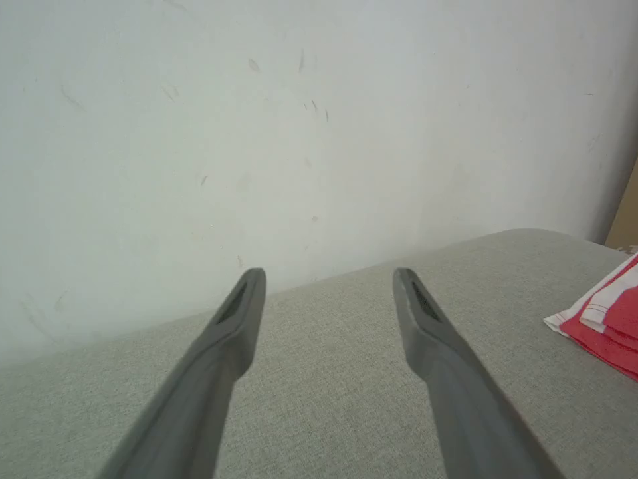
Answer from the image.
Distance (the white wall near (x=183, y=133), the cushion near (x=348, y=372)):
33.4 centimeters
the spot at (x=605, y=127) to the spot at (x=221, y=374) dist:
106.2 centimeters
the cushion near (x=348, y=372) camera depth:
26.6 centimeters
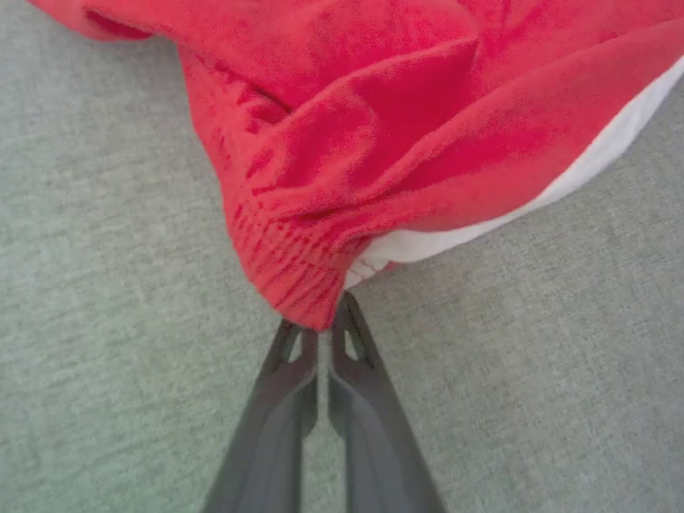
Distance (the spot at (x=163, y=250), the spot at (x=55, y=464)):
5.6 centimeters
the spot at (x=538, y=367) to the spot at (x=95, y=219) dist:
13.2 centimeters
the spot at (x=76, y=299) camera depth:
11.1 centimeters
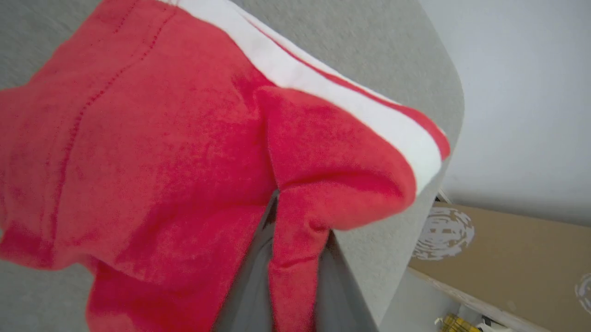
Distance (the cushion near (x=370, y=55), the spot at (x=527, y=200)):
71.5 centimeters
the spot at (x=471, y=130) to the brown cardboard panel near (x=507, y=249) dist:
31.2 centimeters
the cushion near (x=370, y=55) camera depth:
22.0 centimeters
